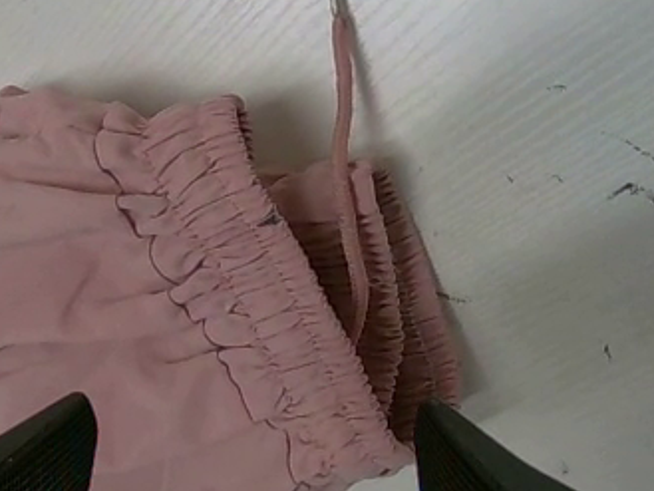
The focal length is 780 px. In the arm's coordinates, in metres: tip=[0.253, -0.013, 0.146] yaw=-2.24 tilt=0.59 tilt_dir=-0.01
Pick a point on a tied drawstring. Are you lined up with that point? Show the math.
Tied drawstring: pixel (344, 48)
Where the gripper would land: (419, 212)
Error right in the image ≈ -0.027 m
Error up in the image ≈ 0.052 m
Image right, in the arm's axes = (cos(yaw), sin(yaw)) = (cos(-2.24), sin(-2.24)) = (-0.620, -0.784)
Image up, in the arm's axes = (-sin(yaw), cos(yaw)) = (0.784, -0.620)
Move = error right × image right + error up × image up = -0.027 × (-0.620, -0.784) + 0.052 × (0.784, -0.620) = (0.058, -0.011) m
Target = tip + move = (0.253, -0.013) + (0.058, -0.011) = (0.311, -0.024) m
Length of the move = √(0.058² + (-0.011)²) = 0.059 m
Lined up (within 0.02 m)? 0.059 ≥ 0.02, so no
